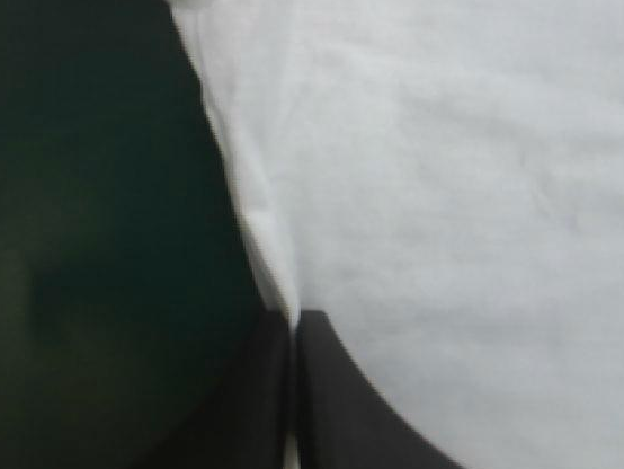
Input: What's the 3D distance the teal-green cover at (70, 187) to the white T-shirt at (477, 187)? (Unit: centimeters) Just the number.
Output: 8.5
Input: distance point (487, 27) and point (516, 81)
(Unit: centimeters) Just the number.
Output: 1.3
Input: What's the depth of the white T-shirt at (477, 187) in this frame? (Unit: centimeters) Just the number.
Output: 12.1
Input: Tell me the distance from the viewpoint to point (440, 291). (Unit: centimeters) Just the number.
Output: 12.6
